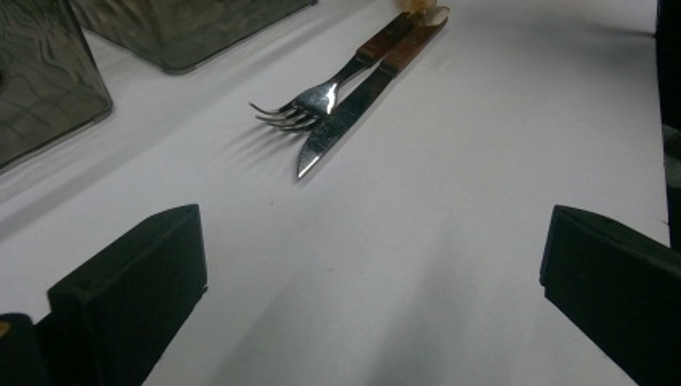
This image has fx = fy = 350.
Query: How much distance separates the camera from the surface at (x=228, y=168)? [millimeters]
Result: 163 millimeters
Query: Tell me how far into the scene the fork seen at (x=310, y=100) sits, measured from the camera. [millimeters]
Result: 197 millimeters
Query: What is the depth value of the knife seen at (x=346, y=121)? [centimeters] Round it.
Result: 19 centimeters
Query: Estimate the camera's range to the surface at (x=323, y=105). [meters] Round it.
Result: 0.20 meters
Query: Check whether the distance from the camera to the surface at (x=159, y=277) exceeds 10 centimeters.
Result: nope
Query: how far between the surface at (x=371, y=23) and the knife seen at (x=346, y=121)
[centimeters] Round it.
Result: 13 centimeters
